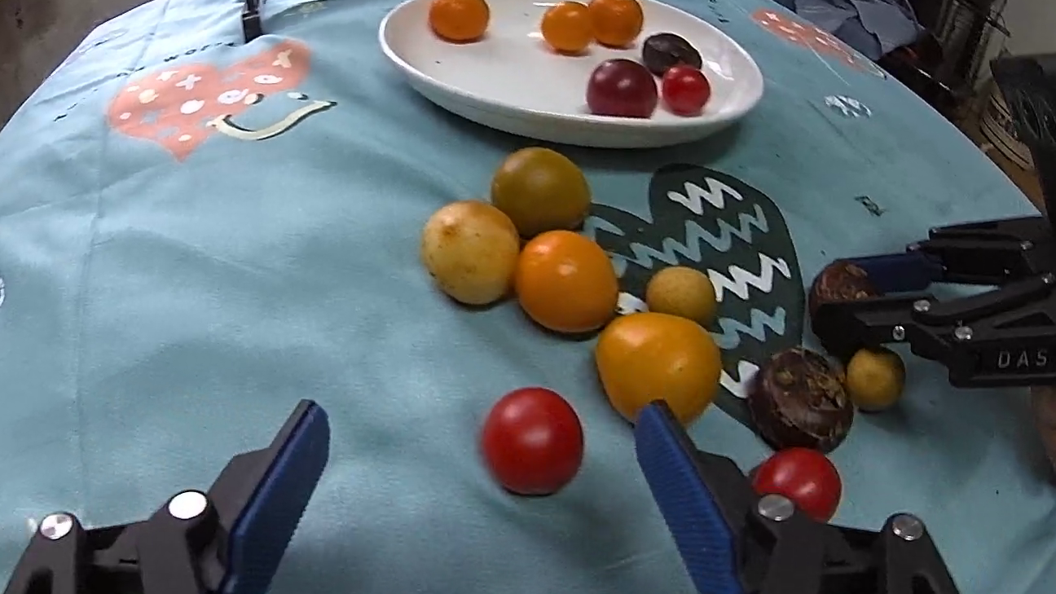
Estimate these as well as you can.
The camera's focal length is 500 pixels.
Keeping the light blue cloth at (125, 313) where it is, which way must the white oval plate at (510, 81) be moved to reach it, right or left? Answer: left
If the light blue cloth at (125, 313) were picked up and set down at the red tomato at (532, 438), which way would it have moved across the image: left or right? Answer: right
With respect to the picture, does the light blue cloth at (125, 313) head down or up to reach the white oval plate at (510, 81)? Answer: up
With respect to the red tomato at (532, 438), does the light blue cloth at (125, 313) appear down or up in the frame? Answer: up
